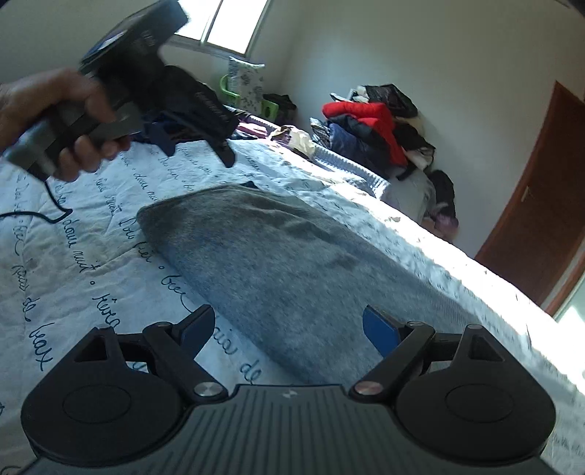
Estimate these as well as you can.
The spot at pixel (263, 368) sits 0.18 meters from the camera.
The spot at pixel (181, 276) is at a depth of 0.23 meters.
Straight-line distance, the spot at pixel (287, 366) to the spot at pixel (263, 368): 0.02 meters.
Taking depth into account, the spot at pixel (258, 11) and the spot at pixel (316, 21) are 0.68 meters apart.
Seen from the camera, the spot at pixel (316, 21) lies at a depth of 2.20 meters.
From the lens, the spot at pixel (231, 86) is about 2.01 meters away.
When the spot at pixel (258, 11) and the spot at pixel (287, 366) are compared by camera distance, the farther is the spot at pixel (258, 11).
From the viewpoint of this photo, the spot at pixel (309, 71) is 2.45 meters away.
